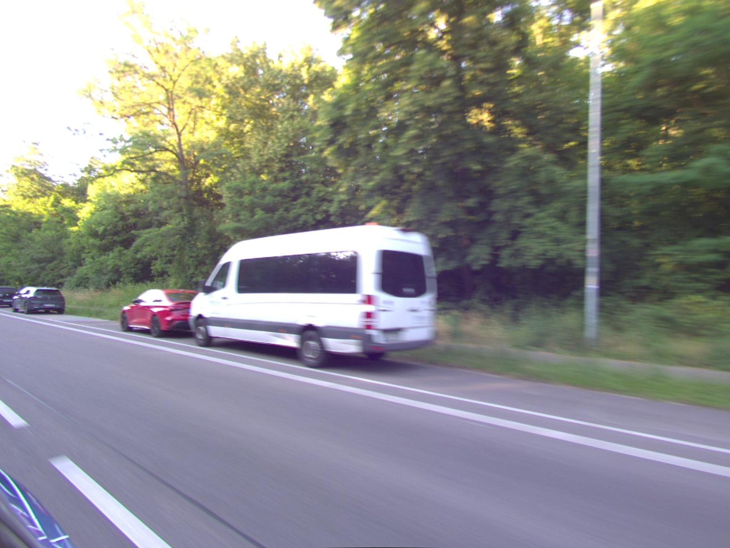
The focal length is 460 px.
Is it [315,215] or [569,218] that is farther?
[315,215]

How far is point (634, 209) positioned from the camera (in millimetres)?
12026

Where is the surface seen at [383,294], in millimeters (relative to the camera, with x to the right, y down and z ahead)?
(335, 347, 7784)

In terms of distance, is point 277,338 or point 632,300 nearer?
point 277,338

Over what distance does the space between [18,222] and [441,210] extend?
62480 mm

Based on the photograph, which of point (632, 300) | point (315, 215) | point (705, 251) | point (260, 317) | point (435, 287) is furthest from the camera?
point (315, 215)

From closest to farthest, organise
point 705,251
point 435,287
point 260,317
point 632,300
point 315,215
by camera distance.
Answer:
point 435,287 → point 260,317 → point 705,251 → point 632,300 → point 315,215

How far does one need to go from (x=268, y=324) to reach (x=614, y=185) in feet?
30.3

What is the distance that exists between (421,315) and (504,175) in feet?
20.4

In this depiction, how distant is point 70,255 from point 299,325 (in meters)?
47.5

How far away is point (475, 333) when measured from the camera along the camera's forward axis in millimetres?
13190

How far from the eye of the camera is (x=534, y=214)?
12297 millimetres

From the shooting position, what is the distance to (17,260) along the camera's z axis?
5307 cm

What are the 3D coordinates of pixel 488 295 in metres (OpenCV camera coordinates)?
(3.86, 0.66, 14.03)

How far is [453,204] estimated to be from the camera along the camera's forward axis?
42.3 ft

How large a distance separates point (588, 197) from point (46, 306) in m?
27.0

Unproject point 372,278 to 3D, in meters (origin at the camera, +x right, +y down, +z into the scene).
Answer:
(0.14, 0.07, 7.70)

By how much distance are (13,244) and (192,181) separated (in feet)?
129

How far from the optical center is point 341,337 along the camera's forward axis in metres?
7.97

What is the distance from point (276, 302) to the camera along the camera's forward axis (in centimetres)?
938

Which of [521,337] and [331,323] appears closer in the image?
[331,323]

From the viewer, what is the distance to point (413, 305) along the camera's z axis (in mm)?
8305

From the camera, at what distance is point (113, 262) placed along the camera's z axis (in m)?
39.4
